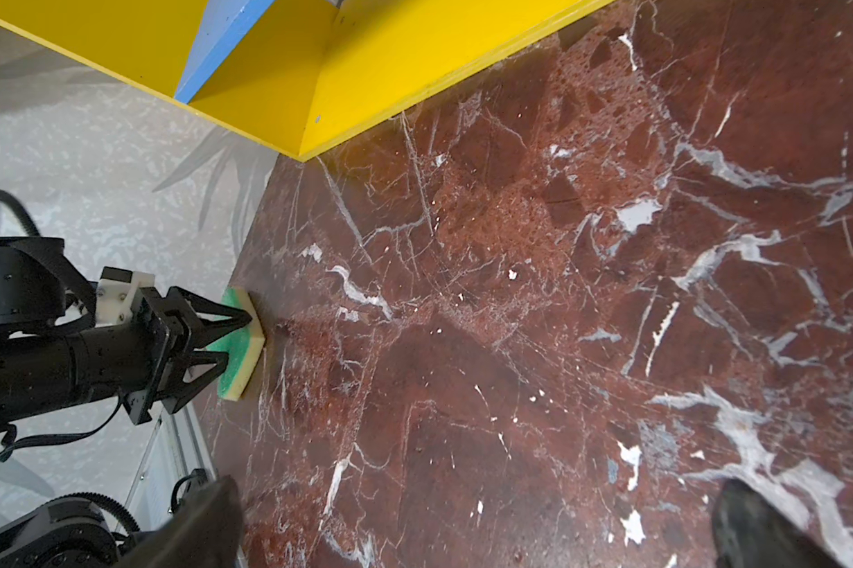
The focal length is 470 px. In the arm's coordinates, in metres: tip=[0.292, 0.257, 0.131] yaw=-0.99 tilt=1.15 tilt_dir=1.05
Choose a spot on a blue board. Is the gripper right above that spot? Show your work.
Blue board: at (232, 16)
Going straight down, the gripper lands at: (706, 497)
Gap right in the image ≈ -0.213 m
Gap up in the image ≈ 0.297 m
Image right, in the arm's axes = (cos(yaw), sin(yaw)) = (cos(-0.99), sin(-0.99)) = (0.549, -0.836)
Image up, in the arm's axes = (-sin(yaw), cos(yaw)) = (0.836, 0.549)
Move = gap right * image right + gap up * image up = -0.213 * (0.549, -0.836) + 0.297 * (0.836, 0.549) = (0.131, 0.341) m
New position = tip + move = (0.292, 0.257) + (0.131, 0.341) = (0.423, 0.598) m
Length of the move = sqrt(0.131^2 + 0.341^2) = 0.365 m
Lined up (within 0.02 m)? 0.365 >= 0.02, so no
